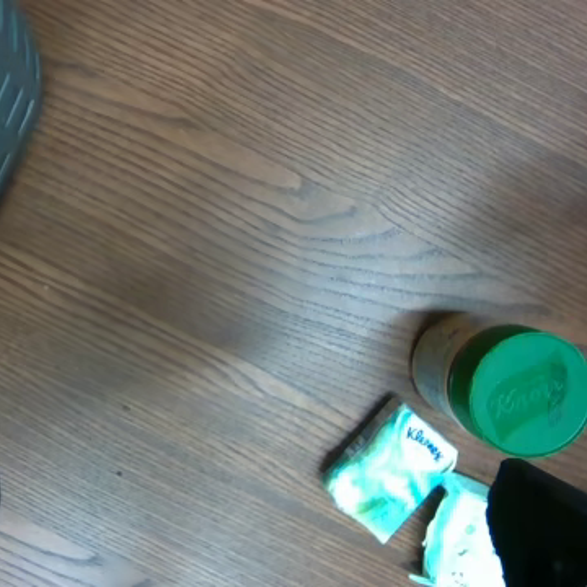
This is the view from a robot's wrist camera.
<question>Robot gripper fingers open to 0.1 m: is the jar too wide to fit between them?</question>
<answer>nope</answer>
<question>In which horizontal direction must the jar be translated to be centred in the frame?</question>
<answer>left</answer>
